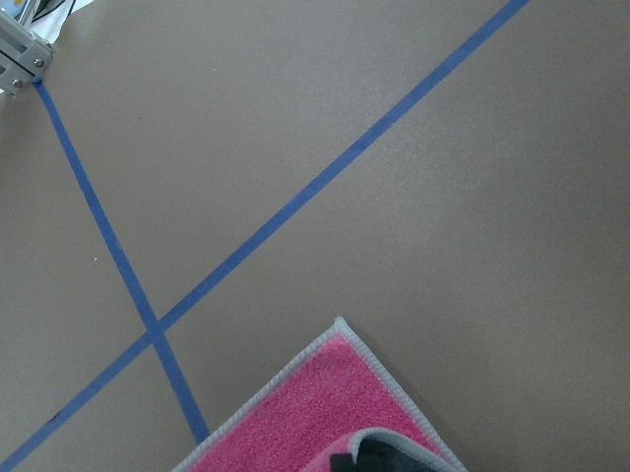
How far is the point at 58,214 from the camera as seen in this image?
0.398m

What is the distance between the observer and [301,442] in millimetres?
235

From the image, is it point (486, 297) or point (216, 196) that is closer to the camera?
point (486, 297)

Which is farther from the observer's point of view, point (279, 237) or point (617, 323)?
point (279, 237)

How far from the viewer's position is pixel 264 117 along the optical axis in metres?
0.341

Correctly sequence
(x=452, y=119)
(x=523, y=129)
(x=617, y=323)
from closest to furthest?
1. (x=617, y=323)
2. (x=523, y=129)
3. (x=452, y=119)

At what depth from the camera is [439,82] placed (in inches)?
11.41

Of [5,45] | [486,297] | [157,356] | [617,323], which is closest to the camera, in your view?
[617,323]

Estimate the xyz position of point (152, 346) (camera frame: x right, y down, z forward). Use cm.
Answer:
(-10.9, 7.5, 30.3)

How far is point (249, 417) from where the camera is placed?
25.2 cm

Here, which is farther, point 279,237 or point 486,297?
point 279,237

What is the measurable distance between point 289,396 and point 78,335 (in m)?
0.183

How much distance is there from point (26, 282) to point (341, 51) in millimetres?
320

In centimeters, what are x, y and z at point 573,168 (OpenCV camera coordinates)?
(13.5, -3.4, 23.7)

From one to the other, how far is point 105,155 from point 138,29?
0.150 meters

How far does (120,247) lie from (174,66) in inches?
6.86

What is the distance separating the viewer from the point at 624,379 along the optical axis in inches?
7.69

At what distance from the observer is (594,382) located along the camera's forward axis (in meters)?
0.199

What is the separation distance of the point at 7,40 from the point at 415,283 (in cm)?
48.9

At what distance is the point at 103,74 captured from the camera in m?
0.453

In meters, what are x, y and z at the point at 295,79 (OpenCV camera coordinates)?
(-0.015, -0.117, 0.343)

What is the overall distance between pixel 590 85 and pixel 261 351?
0.784ft

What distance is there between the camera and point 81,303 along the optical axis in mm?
346
